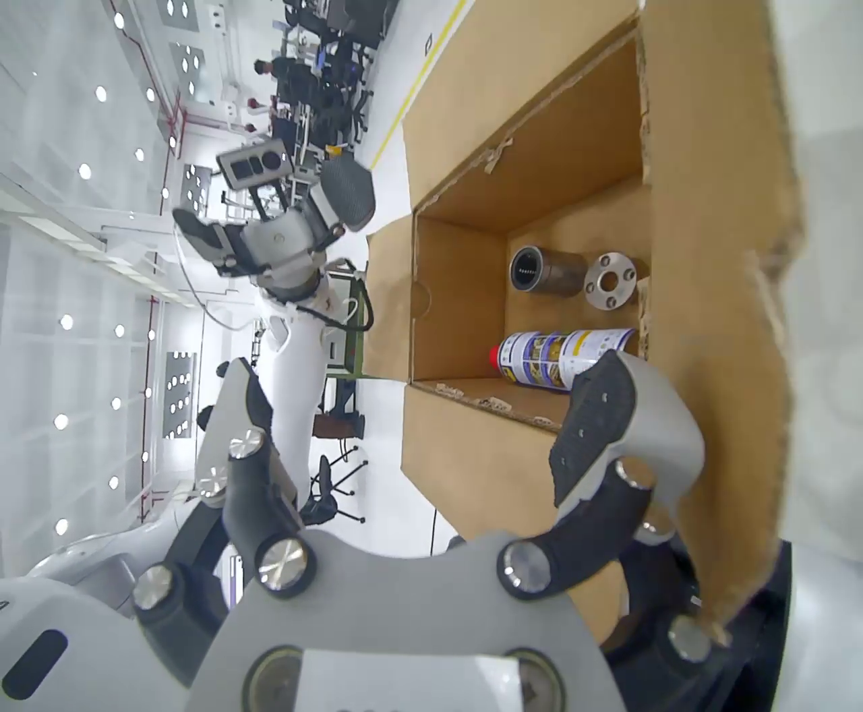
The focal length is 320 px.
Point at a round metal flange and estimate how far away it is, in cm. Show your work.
Pixel: (609, 282)
Opposite edges: (610, 252), (610, 309)
Apparent span = 309 - 252 = 57 px
Actual span ≈ 5.7 cm
Depth = focal length × actual span / apparent span = 320 × 5.7 / 57 = 32.0 cm
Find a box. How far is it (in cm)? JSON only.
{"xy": [501, 132], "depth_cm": 26.1}
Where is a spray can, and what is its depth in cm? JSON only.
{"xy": [526, 357], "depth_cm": 35.6}
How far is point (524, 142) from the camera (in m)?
0.264
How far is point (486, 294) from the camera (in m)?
0.478
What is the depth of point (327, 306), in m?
0.405
